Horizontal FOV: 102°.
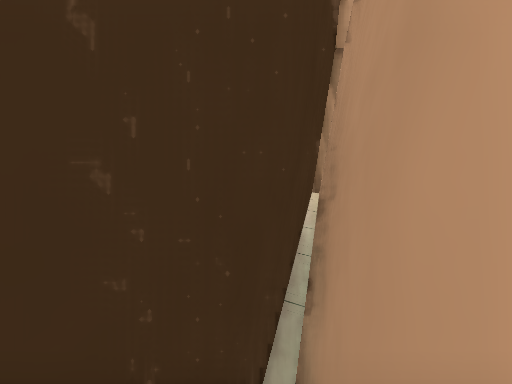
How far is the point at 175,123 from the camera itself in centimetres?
9.7

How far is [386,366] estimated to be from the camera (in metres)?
0.072

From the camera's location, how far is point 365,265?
117mm

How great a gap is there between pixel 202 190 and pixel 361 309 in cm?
11.1

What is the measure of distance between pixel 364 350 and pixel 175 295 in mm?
100

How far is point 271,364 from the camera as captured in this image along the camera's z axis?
0.729m

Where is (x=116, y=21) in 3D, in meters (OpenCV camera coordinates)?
(-0.043, -0.053, 0.065)

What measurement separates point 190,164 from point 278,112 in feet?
0.682

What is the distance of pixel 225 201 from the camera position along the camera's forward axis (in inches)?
6.49

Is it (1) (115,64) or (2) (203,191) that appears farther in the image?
(2) (203,191)

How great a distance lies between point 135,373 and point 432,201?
0.142 meters

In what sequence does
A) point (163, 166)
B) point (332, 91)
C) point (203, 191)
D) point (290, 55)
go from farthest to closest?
point (332, 91), point (290, 55), point (203, 191), point (163, 166)

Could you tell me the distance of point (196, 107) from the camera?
110mm

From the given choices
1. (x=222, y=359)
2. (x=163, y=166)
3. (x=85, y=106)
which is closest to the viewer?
(x=85, y=106)

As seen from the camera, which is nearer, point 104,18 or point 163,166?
point 104,18

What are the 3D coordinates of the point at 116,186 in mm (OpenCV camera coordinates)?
(-49, -2, 74)

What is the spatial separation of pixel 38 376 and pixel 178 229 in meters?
0.065

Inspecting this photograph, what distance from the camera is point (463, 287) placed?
44mm

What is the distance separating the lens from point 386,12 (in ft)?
0.591

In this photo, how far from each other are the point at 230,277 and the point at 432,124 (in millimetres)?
193

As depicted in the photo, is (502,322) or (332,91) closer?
(502,322)

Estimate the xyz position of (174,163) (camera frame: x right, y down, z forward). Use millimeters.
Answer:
(-40, -14, 101)

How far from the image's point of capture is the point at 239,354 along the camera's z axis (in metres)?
0.295
